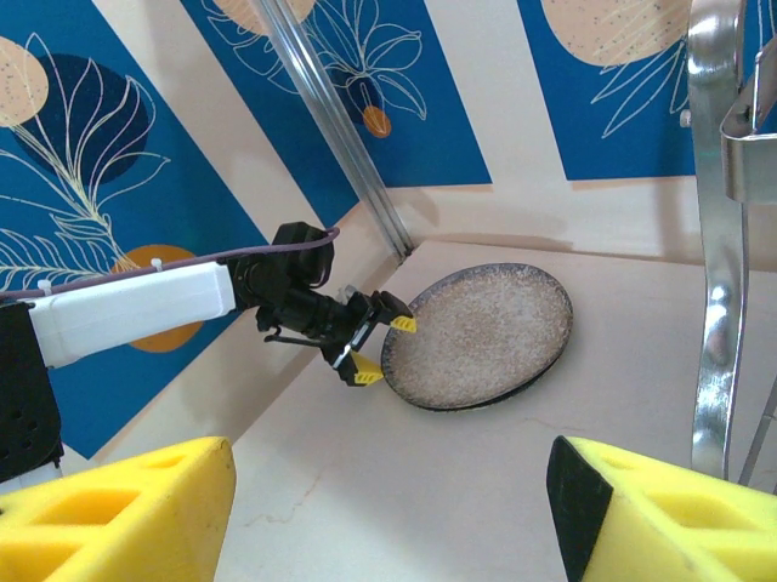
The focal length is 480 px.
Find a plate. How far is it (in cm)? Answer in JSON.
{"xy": [478, 334], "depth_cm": 66.0}
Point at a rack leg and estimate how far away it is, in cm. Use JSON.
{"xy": [715, 244], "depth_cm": 26.4}
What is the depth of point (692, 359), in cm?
51.6
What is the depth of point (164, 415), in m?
0.734
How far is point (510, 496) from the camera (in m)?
0.494
